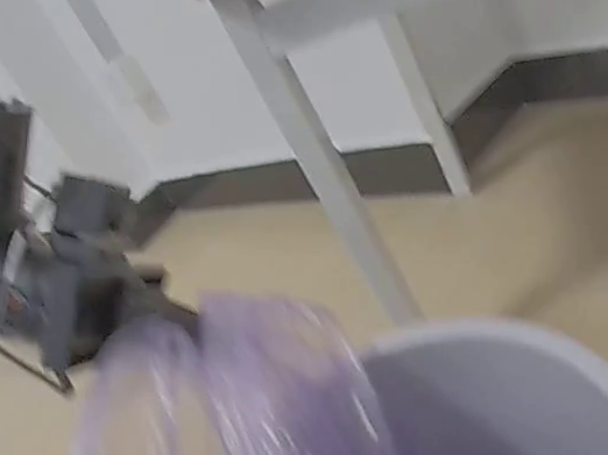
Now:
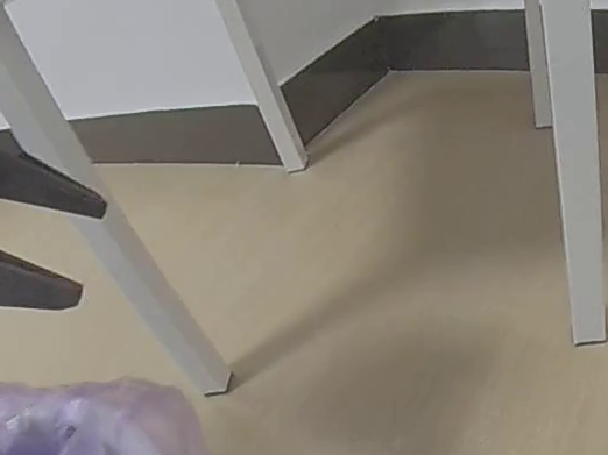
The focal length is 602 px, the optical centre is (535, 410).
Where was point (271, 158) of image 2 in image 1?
[442, 188]
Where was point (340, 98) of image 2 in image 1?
[486, 131]
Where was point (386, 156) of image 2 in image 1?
[543, 179]
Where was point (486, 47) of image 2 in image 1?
[604, 78]
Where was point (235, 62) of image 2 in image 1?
[409, 104]
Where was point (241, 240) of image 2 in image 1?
[426, 258]
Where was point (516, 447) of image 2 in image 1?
out of view
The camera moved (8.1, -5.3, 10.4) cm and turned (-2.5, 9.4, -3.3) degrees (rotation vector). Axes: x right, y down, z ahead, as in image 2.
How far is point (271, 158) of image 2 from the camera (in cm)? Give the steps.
Match in image 1: (442, 188)
Lens distortion: too large to triangulate
Depth by eye: about 73.0 cm
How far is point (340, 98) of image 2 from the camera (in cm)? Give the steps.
Match in image 1: (486, 131)
Lens distortion: too large to triangulate
Depth by eye: about 79.1 cm
